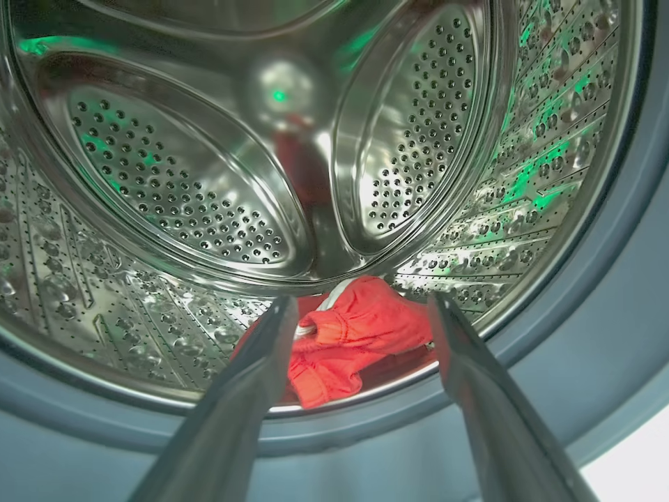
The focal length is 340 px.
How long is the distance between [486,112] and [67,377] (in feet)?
1.489

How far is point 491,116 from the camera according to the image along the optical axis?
0.401 meters

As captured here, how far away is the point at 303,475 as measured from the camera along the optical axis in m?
0.173

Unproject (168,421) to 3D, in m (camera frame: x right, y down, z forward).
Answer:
(-0.085, 0.087, 0.185)

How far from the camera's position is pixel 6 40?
28.4 cm

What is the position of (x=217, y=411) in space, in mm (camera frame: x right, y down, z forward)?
(-22, 30, 68)

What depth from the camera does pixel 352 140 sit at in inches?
15.90

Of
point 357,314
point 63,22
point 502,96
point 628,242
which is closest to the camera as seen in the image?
point 628,242

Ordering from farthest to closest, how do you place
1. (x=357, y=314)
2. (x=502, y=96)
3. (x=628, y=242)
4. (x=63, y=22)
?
1. (x=502, y=96)
2. (x=63, y=22)
3. (x=357, y=314)
4. (x=628, y=242)

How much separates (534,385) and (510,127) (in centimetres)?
31.7

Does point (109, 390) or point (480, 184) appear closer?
point (109, 390)

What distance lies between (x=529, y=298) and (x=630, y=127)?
0.343ft

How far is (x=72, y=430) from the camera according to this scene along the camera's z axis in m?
0.157

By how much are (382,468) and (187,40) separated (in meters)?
0.380

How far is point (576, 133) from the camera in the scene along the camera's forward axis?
0.281 metres

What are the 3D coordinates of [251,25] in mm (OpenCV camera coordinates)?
(-78, -212, 322)

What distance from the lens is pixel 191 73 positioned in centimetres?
35.0

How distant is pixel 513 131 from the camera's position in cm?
36.9

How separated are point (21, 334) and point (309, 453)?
148 mm

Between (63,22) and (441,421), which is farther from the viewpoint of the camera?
(63,22)

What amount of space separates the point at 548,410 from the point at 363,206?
0.344 m

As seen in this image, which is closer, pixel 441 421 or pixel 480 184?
pixel 441 421

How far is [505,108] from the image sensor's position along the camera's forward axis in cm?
37.8
